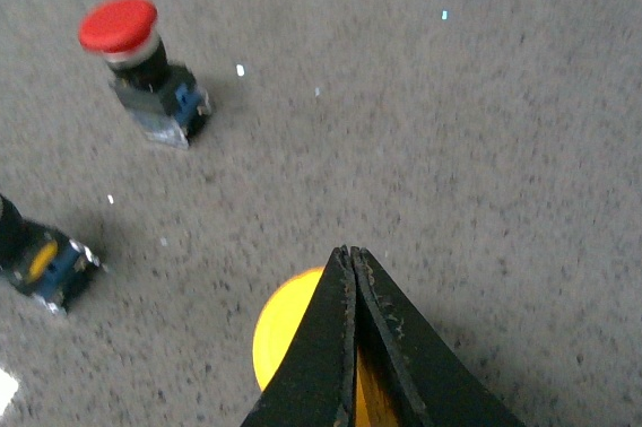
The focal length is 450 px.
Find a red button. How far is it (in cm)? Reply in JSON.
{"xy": [118, 26], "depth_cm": 20.5}
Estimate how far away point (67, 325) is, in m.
0.20
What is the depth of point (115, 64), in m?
0.21
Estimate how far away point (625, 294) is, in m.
0.17
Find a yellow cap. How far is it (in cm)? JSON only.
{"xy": [283, 313], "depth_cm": 11.1}
